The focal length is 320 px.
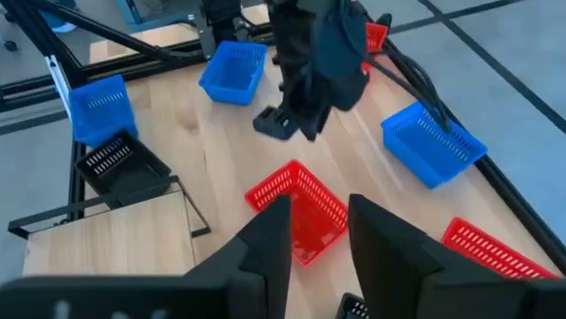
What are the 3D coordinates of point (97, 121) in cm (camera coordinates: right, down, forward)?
(-40.0, -8.2, 68.3)

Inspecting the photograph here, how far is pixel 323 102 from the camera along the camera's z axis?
15.41 inches

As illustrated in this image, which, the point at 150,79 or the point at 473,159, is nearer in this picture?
the point at 473,159

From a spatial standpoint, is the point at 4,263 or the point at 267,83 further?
the point at 4,263

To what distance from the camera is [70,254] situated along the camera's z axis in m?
0.382

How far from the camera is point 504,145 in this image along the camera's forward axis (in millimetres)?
1642

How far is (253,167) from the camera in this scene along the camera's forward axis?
61.8 centimetres

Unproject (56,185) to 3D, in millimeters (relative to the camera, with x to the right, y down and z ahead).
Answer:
(-1114, 128, 1551)

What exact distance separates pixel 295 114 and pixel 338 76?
0.083 m

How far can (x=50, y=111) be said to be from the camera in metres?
1.840

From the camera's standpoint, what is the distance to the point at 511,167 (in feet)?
5.142

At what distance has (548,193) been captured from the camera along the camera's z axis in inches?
58.42

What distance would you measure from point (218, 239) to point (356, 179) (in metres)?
0.271

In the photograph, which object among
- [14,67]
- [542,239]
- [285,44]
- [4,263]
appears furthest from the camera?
[14,67]

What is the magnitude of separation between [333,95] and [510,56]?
224.6cm

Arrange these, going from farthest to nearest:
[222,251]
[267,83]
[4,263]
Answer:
1. [4,263]
2. [267,83]
3. [222,251]

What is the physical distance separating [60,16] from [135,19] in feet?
5.380

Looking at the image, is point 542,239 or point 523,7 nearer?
point 542,239

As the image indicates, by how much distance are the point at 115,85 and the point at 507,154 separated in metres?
1.779

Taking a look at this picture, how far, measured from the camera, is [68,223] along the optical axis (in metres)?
0.406

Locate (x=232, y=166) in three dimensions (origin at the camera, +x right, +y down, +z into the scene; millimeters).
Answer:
(-99, 14, 622)

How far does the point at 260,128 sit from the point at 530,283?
1.222ft

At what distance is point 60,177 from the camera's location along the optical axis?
1576 mm
